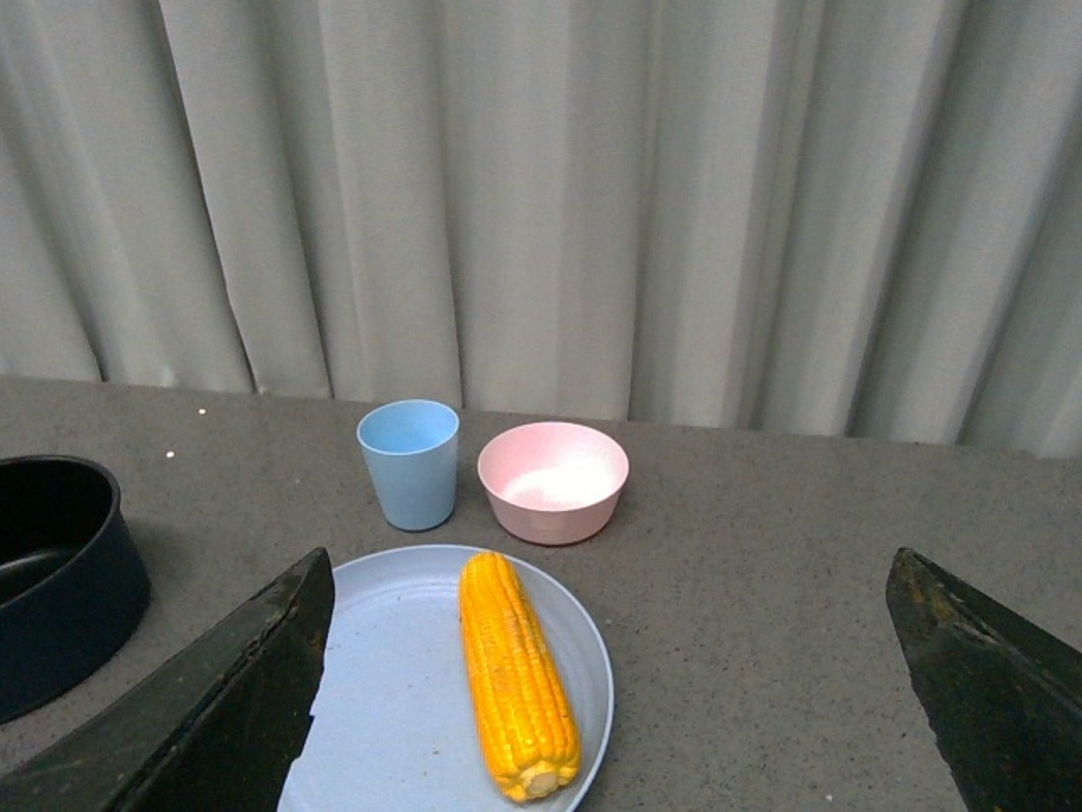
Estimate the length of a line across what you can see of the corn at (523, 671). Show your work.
True size ≈ 4.7 cm
Endpoints: (470, 687), (553, 663)
Size in the image = √((553 - 470)² + (687 - 663)²) = 86 px
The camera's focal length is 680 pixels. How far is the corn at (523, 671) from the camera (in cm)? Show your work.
Depth = focal length · true size / size in the image = 680 · 4.7 / 86 = 37.2 cm
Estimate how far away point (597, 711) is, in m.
0.37
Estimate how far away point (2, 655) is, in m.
0.37
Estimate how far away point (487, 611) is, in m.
0.40
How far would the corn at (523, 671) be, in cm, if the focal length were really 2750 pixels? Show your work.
Depth = focal length · true size / size in the image = 2750 · 4.7 / 86 = 150.3 cm
